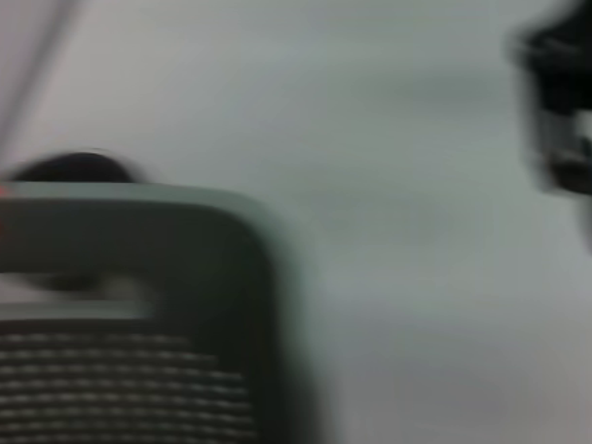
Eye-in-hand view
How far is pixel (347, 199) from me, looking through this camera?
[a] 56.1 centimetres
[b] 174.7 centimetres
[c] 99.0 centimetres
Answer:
[a]
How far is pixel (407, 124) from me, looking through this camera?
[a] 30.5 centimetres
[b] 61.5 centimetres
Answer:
[b]
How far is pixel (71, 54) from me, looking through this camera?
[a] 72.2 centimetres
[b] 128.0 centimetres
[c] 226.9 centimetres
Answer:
[a]
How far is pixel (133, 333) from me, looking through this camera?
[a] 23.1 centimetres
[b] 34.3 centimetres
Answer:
[b]
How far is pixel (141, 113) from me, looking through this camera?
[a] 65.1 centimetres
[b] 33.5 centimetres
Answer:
[a]
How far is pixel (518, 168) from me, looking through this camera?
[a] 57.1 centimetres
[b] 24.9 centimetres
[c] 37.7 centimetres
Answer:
[a]
